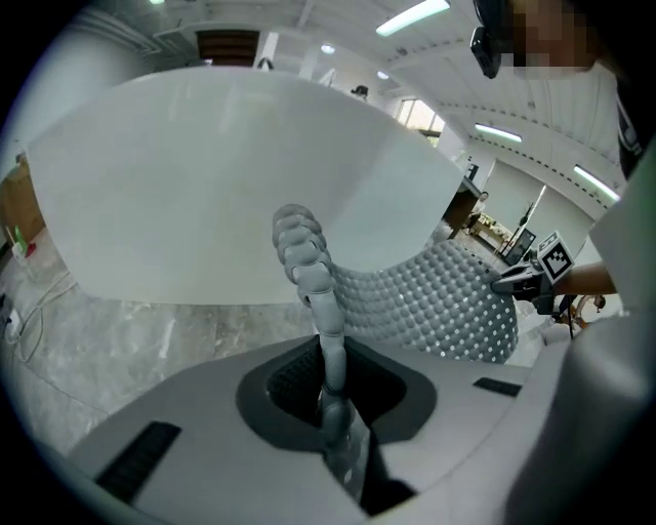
Query: What is the distance between the spot at (456, 212) and the spot at (464, 194), measured point to point? Answer in meters.
Result: 0.26 metres
Query: What's the distance to the spot at (456, 212) from the camera position? Answer in meters.
Result: 1.60 metres
Query: Need depth of the spot at (464, 194) from the camera. Answer in meters.
Result: 1.48 metres
